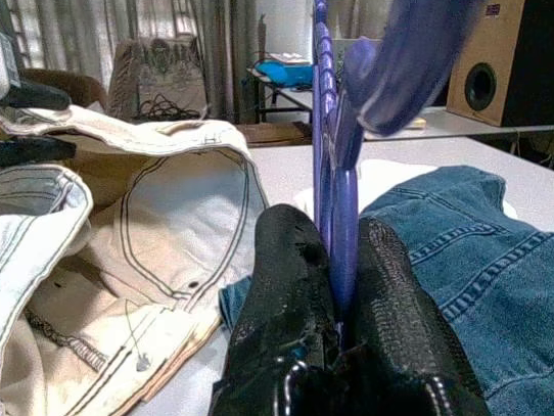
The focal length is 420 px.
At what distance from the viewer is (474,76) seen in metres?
0.93

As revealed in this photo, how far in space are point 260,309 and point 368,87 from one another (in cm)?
3.9

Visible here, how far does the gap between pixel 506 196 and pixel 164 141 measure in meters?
0.45

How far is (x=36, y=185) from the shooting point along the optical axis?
0.26m

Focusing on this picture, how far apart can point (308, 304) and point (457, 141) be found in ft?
2.71

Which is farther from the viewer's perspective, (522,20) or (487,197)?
(522,20)

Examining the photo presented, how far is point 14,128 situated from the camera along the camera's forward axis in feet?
0.86

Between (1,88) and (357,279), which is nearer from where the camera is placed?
(357,279)

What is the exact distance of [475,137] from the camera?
2.723 ft

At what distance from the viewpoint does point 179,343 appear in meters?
0.25

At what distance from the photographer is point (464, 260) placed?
0.846 feet

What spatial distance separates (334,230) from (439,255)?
0.714ft

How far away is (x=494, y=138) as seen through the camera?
2.762 ft

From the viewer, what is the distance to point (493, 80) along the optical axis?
2.871ft

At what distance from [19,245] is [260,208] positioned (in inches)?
5.92

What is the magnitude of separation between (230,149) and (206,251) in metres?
0.08

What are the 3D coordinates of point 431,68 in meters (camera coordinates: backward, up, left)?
(-0.061, 0.021, -0.024)

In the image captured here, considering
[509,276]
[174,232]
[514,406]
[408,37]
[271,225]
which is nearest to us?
[408,37]

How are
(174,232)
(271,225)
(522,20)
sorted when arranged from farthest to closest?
1. (522,20)
2. (174,232)
3. (271,225)

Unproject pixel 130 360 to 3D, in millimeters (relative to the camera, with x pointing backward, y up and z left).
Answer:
(-239, -86, 83)

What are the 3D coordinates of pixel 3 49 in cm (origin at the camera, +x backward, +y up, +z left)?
(-24.2, 9.2, 15.8)

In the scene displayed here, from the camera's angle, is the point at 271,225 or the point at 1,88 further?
the point at 1,88

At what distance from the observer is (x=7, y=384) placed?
0.21 metres
